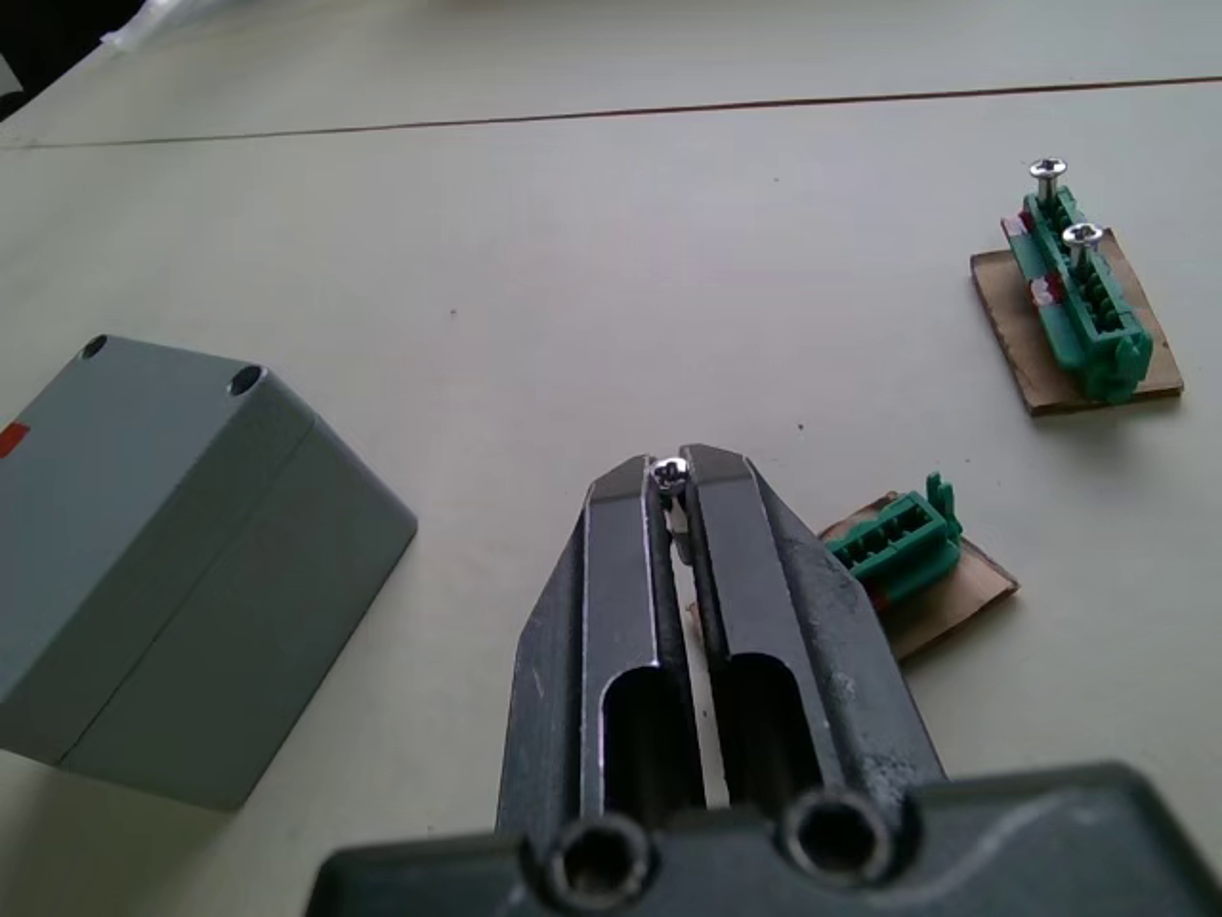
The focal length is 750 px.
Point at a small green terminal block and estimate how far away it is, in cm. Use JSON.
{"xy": [898, 553], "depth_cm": 11.9}
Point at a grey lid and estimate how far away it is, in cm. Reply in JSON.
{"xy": [138, 472], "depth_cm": 12.5}
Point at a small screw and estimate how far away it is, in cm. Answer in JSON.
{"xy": [1045, 170], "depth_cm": 14.9}
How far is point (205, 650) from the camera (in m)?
0.130
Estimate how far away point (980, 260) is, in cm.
16.4
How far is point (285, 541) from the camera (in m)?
0.140
